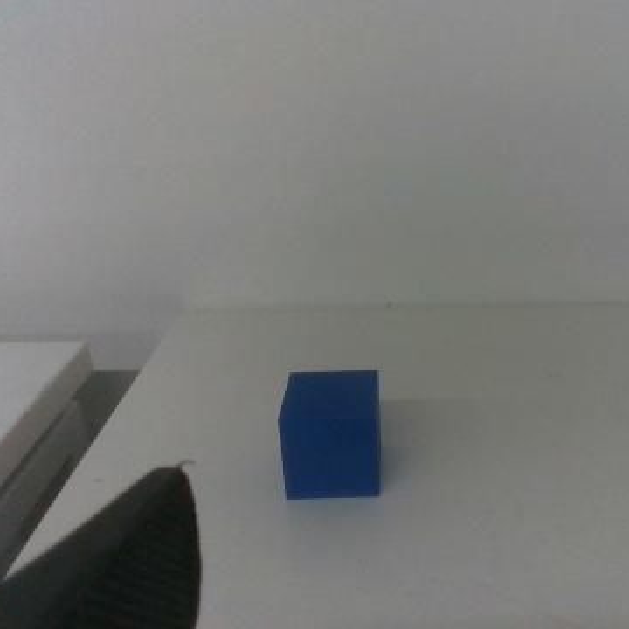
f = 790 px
Query: How wide is the blue cube at (329,409) from the gripper's point of view?
Result: 5.1 centimetres
Query: Estimate the distance between the camera and the blue cube at (329,409).
Result: 41.2 centimetres
